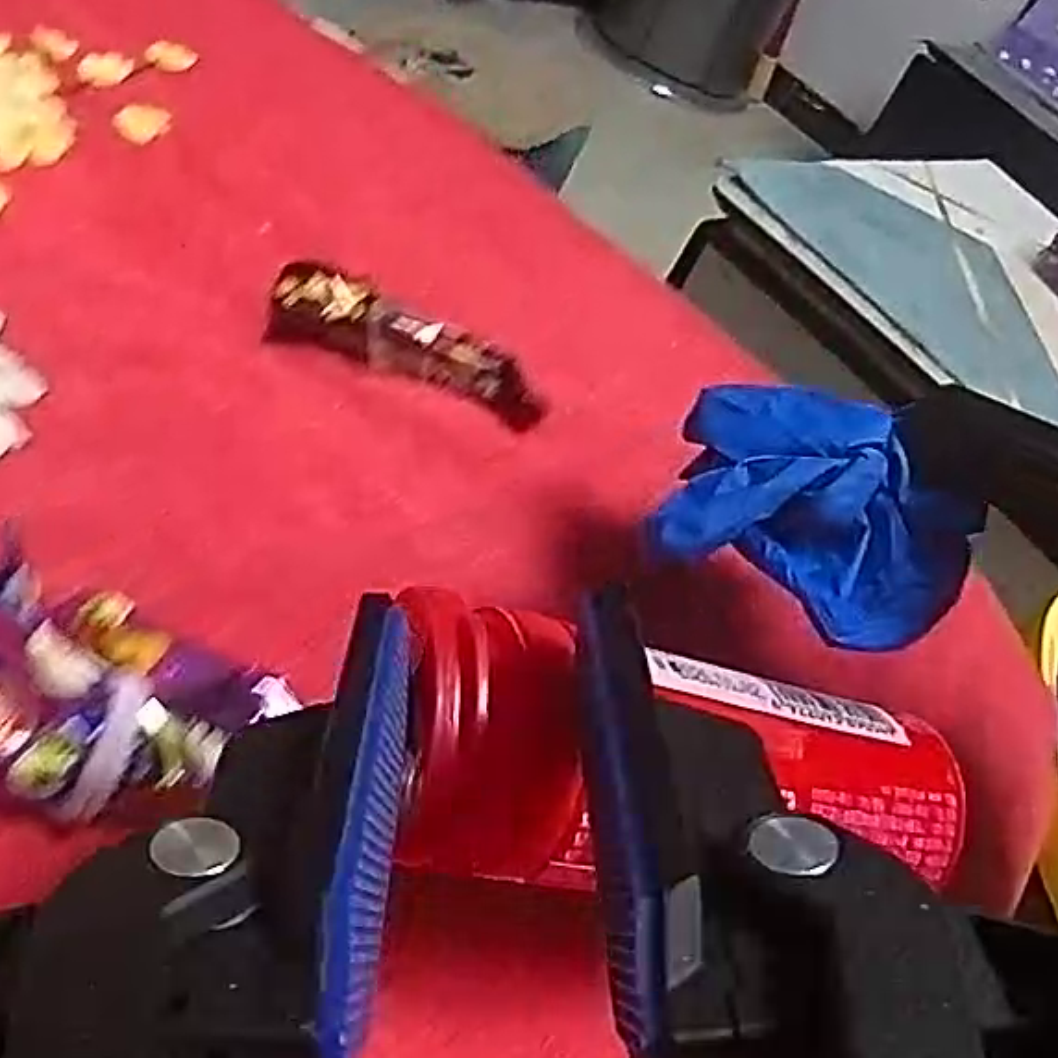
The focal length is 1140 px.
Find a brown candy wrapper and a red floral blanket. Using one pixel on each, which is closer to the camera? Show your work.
Brown candy wrapper: at (400, 335), depth ≈ 29.7 cm
Red floral blanket: at (295, 74), depth ≈ 39.9 cm
Depths: 29.7 < 39.9
Closer to the camera: brown candy wrapper
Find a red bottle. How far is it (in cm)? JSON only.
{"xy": [873, 775], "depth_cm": 14.2}
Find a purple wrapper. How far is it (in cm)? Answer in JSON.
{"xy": [39, 703], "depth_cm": 15.1}
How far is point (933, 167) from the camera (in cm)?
126.5
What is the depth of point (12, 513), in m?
0.210
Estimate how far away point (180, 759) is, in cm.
15.7
